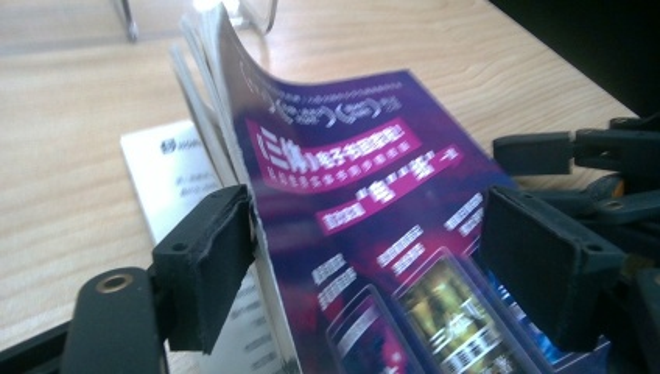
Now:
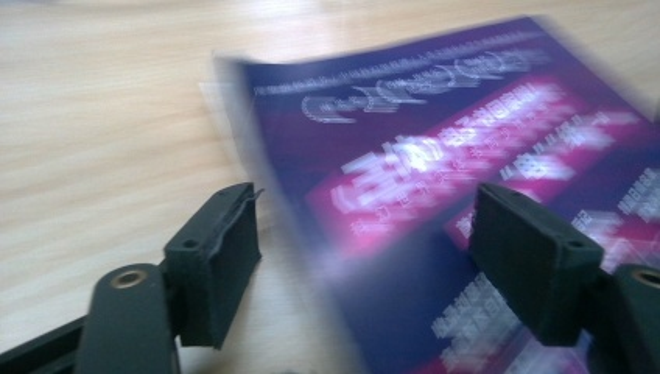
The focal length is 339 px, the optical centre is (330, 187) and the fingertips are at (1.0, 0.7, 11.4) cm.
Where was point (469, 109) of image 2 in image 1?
[342, 143]
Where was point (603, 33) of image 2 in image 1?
[452, 86]
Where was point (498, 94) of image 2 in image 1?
[370, 133]
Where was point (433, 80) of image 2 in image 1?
[318, 117]
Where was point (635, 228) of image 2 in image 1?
[455, 240]
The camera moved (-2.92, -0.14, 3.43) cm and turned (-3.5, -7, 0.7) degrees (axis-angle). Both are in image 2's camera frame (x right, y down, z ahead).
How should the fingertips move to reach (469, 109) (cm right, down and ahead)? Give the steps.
In image 1: (342, 143)
Lens distortion: small
Corrected for the turn = (342, 143) rotated by (3.5, 7, -0.7) degrees = (384, 121)
Disparity in x = 384 - 469 = -85 px
Pixels from centre = 384 - 330 = 54 px
Depth = (focal length * move right - pixels from centre * move ahead) / disparity = (339 * (-2.92) - 54 * 3.43) / (-85) = (-989.88 - 185.22) / (-85) = -1175.1 / (-85) = 13.8 cm
Right of the camera = (x - centre x) * depth / focal length = (469 - 330) * 13.8 / 339 = 5.7 cm
Down from the camera = (y - centre y) * depth / focal length = (109 - 187) * 13.8 / 339 = -3.2 cm
Offset = (right, down, depth) - fingertips = (5.7, -3.2, 13.8) - (1.0, 0.7, 11.4) = (4.7, -3.9, 2.4) cm
Between the fingers? no
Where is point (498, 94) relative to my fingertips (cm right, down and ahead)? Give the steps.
In image 1: (370, 133)
Lens distortion: small
Corrected for the turn = (370, 133) rotated by (3.5, 7, -0.7) degrees = (413, 109)
Disparity in x = 413 - 498 = -85 px
Pixels from centre = 413 - 330 = 83 px
Depth = (focal length * move right - pixels from centre * move ahead) / disparity = (339 * (-2.92) - 83 * 3.43) / (-85) = (-989.88 - 284.69) / (-85) = -1274.57 / (-85) = 15.0 cm
Right of the camera = (x - centre x) * depth / focal length = (498 - 330) * 15.0 / 339 = 7.4 cm
Down from the camera = (y - centre y) * depth / focal length = (94 - 187) * 15.0 / 339 = -4.1 cm
Offset = (right, down, depth) - fingertips = (7.4, -4.1, 15.0) - (1.0, 0.7, 11.4) = (6.4, -4.8, 3.6) cm
Between the fingers? no
